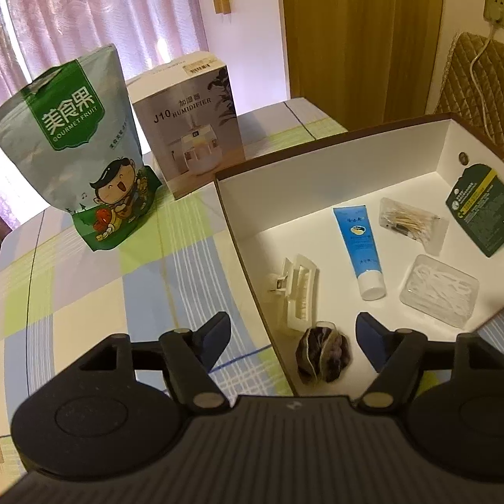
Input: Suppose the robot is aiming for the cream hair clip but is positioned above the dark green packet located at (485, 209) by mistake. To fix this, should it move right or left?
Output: left
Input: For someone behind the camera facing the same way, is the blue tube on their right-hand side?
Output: yes
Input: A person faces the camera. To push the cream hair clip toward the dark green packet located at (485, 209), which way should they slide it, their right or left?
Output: left
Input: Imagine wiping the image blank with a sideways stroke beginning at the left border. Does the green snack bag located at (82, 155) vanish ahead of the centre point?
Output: yes
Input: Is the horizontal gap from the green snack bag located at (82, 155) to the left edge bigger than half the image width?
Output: no
